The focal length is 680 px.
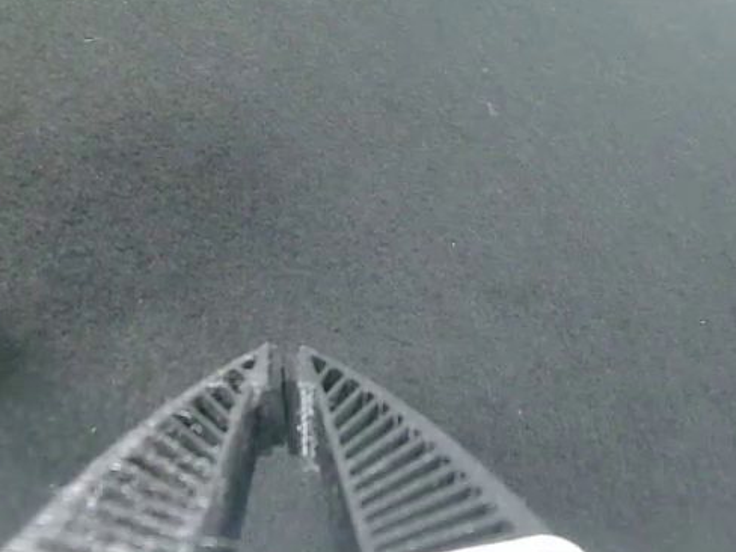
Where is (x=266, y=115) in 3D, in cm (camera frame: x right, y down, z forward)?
(-3.7, -5.9, 24.8)

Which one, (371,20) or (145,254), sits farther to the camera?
(371,20)

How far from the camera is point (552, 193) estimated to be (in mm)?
261

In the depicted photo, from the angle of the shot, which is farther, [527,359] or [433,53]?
[433,53]

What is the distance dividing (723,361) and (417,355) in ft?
0.35

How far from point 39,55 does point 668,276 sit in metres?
0.24

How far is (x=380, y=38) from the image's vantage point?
28.6 centimetres

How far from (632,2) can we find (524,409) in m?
0.24

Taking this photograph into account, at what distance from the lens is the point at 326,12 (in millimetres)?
287

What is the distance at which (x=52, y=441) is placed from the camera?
173 millimetres

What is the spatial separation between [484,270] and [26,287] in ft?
0.47

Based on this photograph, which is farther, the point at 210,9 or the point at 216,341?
the point at 210,9

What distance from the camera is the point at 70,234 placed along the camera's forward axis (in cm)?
20.4

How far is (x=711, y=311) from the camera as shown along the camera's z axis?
0.813 ft

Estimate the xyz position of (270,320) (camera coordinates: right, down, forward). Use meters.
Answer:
(-0.029, 0.013, 0.205)

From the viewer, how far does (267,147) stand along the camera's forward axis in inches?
9.48

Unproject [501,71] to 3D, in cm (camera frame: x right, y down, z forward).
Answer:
(5.7, -8.7, 29.3)

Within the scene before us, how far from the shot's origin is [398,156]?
0.25 meters

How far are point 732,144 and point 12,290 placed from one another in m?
0.29

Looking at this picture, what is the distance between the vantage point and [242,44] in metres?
0.27
